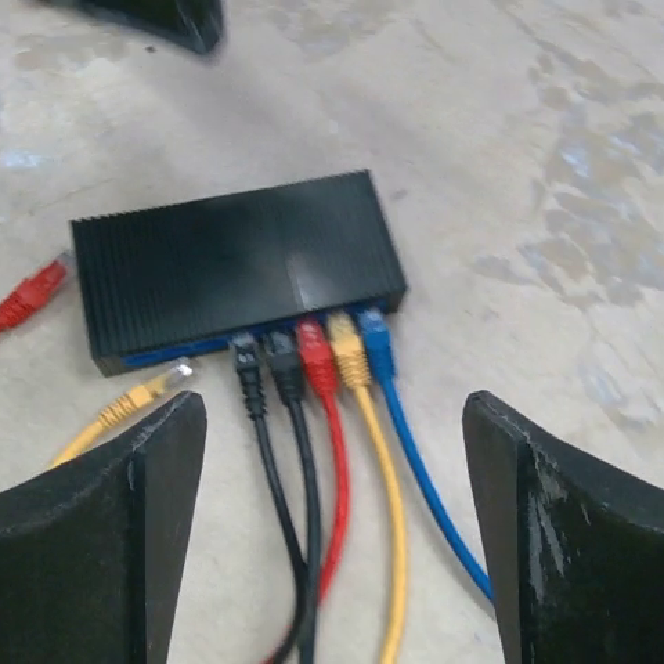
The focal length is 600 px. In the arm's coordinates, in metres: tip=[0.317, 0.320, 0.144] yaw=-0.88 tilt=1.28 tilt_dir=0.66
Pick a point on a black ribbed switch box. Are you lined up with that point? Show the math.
Black ribbed switch box: at (202, 270)
Where the gripper would land, going straight down: (307, 525)
Gap right in the image ≈ -0.049 m
Gap up in the image ≈ 0.102 m
Image right, in the arm's axes = (cos(yaw), sin(yaw)) = (cos(-0.88), sin(-0.88)) = (0.637, -0.771)
Image up, in the arm's axes = (-sin(yaw), cos(yaw)) = (0.771, 0.637)
Move = gap right × image right + gap up × image up = -0.049 × (0.637, -0.771) + 0.102 × (0.771, 0.637) = (0.047, 0.103) m
Target = tip + move = (0.317, 0.320) + (0.047, 0.103) = (0.364, 0.423) m
Distance to move = √(0.047² + 0.103²) = 0.113 m
Lined up (within 0.02 m)? 0.113 ≥ 0.02, so no
